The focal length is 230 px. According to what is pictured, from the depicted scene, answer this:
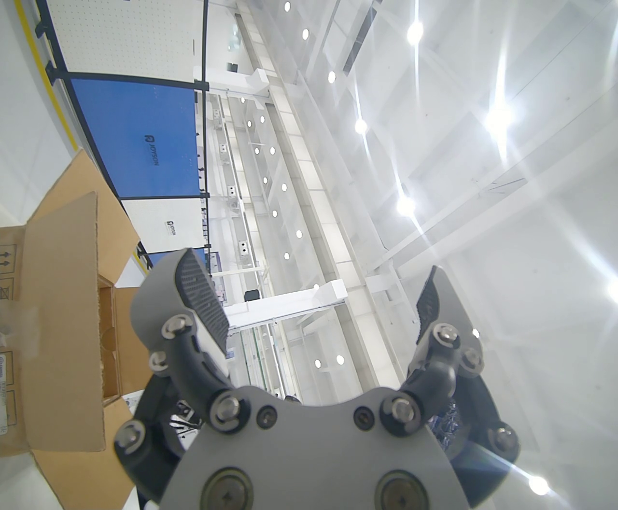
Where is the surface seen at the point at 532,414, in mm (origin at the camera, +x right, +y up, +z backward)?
(3109, -2301, -2996)

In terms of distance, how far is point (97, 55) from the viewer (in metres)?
1.527

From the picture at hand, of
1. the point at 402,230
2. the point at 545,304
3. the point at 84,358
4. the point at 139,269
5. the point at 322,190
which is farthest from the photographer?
the point at 322,190

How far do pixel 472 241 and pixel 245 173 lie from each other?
697.9 cm

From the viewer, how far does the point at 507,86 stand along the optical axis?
2.766 meters

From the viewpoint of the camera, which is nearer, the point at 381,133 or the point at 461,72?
the point at 461,72

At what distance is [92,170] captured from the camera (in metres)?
0.314

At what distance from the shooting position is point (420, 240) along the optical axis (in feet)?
13.981

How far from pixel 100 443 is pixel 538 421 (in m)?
4.873

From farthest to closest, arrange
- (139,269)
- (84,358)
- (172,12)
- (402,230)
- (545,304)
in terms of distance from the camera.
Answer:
(402,230)
(139,269)
(545,304)
(172,12)
(84,358)

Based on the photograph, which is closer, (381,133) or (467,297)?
(467,297)

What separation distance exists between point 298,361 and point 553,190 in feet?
21.431

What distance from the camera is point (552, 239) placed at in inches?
104.76

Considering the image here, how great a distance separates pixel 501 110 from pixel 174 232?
16.070 feet

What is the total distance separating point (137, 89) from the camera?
5.865 ft

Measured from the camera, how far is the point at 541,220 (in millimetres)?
2727

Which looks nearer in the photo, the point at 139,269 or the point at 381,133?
the point at 139,269

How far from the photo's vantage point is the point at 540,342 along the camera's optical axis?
288.1 centimetres

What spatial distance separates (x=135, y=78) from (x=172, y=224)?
1916 millimetres

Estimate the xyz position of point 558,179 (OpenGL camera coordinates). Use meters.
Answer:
(2.885, 0.893, -2.513)

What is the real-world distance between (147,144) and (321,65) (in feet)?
17.112

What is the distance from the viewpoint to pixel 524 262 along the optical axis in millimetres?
2965

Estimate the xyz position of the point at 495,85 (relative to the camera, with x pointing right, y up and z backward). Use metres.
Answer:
(2.407, 2.284, -2.868)
